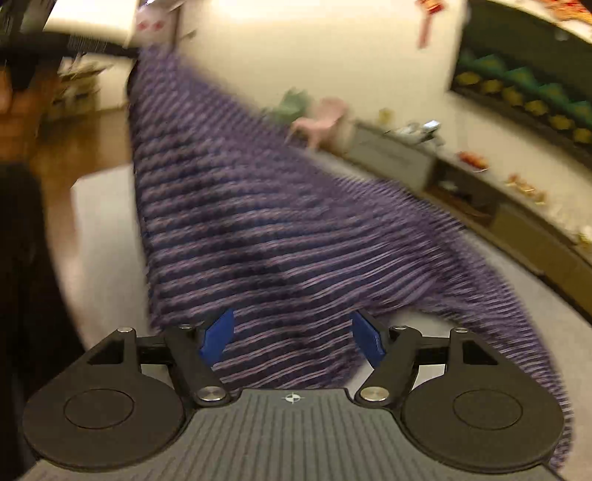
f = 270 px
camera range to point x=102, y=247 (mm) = 343
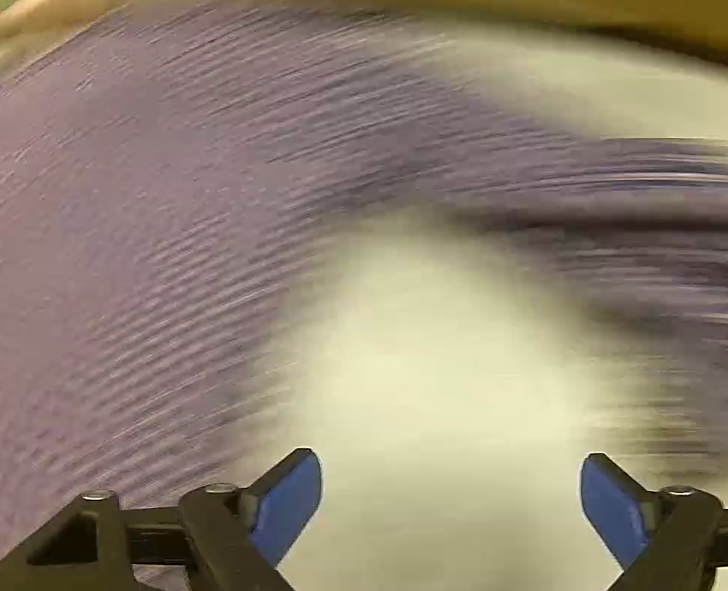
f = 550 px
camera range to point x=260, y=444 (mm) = 230
